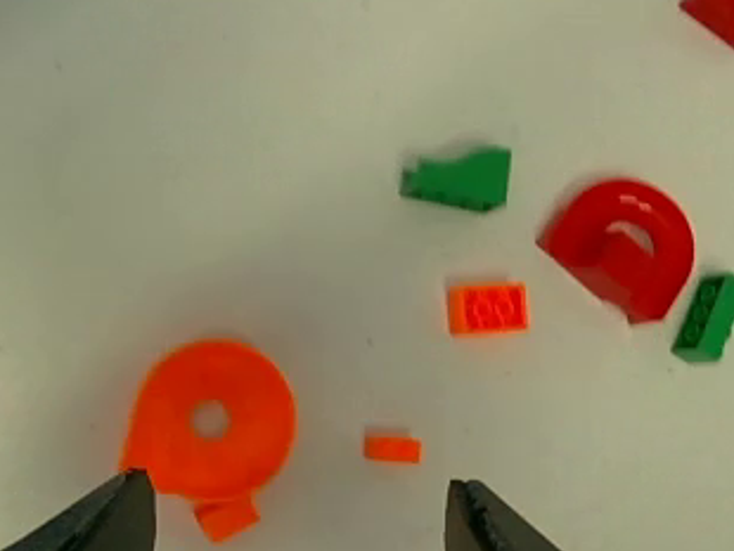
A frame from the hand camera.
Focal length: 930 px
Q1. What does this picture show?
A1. It is a view past two dark gripper fingers of colourful toy bricks and rounded plastic-looking pieces scattered on a pale surface.

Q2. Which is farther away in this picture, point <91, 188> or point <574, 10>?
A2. point <574, 10>

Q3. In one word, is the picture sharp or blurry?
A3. Blurry

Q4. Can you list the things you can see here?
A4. There are green and orange toy bricks, a rounded red piece with an opening, a round orange piece with a hole, part of a red object in a corner, and two dark gripper fingers.

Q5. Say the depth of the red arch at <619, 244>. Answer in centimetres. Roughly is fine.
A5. ~32 centimeters

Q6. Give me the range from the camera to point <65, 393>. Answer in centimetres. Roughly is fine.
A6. ~27 centimeters

